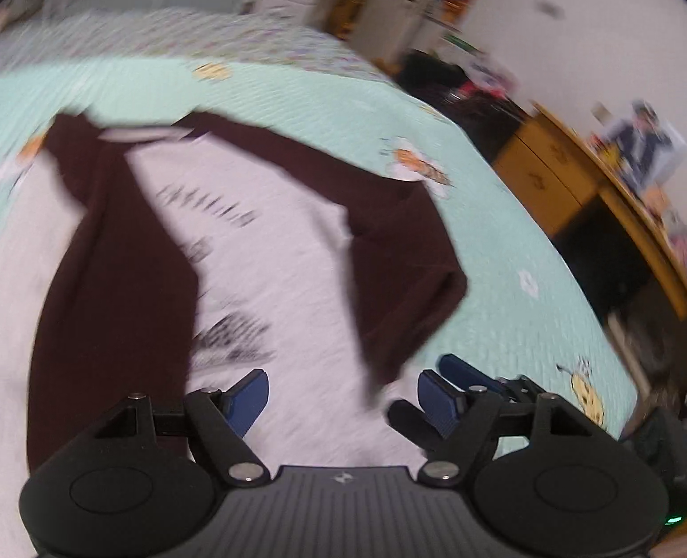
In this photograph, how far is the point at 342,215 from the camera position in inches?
12.67

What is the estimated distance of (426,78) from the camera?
1.443 meters

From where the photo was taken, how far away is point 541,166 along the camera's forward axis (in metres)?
1.067

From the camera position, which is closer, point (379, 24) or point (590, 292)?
point (590, 292)

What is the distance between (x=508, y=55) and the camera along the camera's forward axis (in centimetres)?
148.7

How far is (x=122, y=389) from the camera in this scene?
0.154 metres

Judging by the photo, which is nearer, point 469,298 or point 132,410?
point 132,410

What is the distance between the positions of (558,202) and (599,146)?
0.515 meters

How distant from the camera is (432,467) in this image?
5.9 centimetres

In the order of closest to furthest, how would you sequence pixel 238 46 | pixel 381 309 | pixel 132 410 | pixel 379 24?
pixel 132 410
pixel 381 309
pixel 238 46
pixel 379 24

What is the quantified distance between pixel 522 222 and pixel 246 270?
536mm

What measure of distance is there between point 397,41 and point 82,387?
2649 mm

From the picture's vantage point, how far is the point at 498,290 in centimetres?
39.6

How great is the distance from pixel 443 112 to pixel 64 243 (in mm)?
1548

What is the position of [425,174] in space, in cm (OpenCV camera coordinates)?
(13.5, -17.3, 51.7)

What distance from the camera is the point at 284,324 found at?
0.781 feet

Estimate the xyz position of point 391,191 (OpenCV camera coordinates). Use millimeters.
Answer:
(59, -108, 398)
